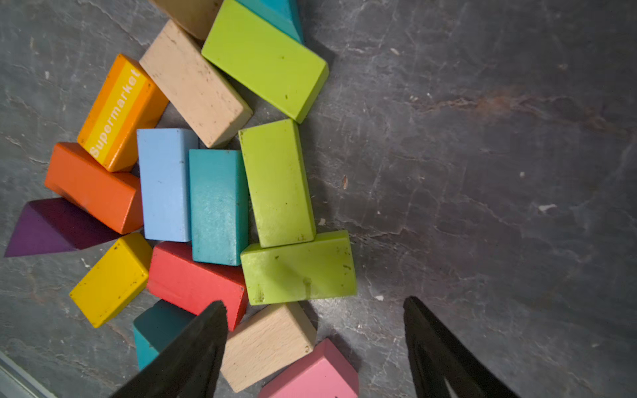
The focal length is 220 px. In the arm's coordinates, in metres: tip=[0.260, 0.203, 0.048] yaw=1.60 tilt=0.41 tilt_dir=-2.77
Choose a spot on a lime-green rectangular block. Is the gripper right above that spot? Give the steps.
Lime-green rectangular block: pixel (298, 267)
Going straight down, the gripper lands at: (321, 290)
Offset right in the picture ≈ -0.013 m
Offset up in the picture ≈ 0.011 m
Picture right, in the arm's axes = (cos(yaw), sin(yaw)) = (cos(1.60), sin(1.60)) = (-0.029, 1.000)
Picture up, in the arm's axes = (-sin(yaw), cos(yaw)) = (-1.000, -0.029)
Move = offset right × picture right + offset up × picture up = -0.013 × (-0.029, 1.000) + 0.011 × (-1.000, -0.029) = (-0.011, -0.013) m
Target = tip + move = (0.260, 0.203) + (-0.011, -0.013) = (0.249, 0.190) m
Distance to move = √((-0.011)² + (-0.013)²) = 0.017 m
Lined up (within 0.02 m)? 0.017 < 0.02, so yes
